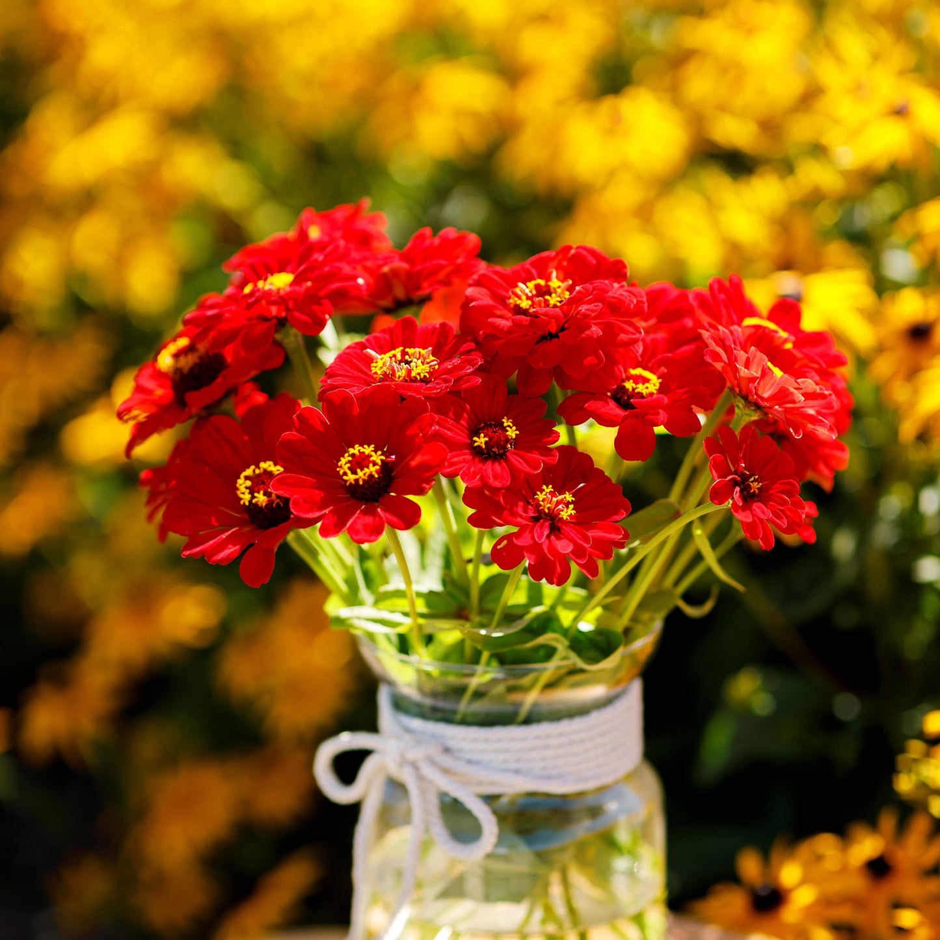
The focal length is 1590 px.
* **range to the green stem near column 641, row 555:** 52.6 cm.
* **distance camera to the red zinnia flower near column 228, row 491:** 52.5 cm.
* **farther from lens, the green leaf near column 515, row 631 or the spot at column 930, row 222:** The spot at column 930, row 222.
